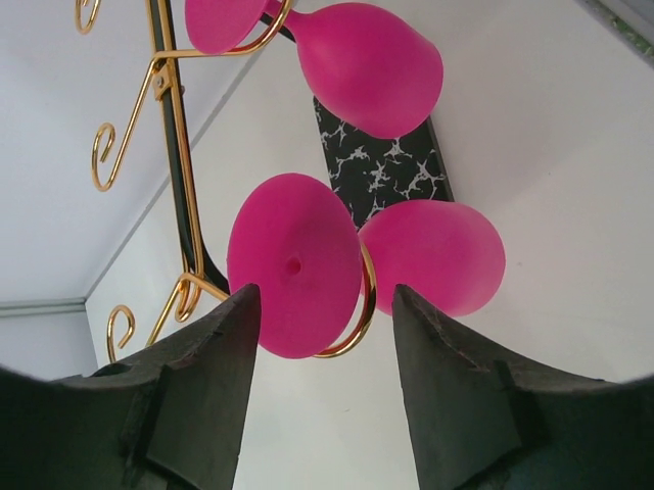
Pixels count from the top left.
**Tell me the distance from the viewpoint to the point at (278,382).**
About 57.3 cm

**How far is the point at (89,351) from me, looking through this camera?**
About 101.3 cm

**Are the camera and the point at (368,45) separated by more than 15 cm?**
Yes

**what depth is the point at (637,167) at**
About 32.8 cm

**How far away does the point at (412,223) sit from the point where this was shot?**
About 22.7 cm

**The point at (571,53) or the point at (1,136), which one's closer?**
The point at (571,53)

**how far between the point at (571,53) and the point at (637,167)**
About 12.1 cm

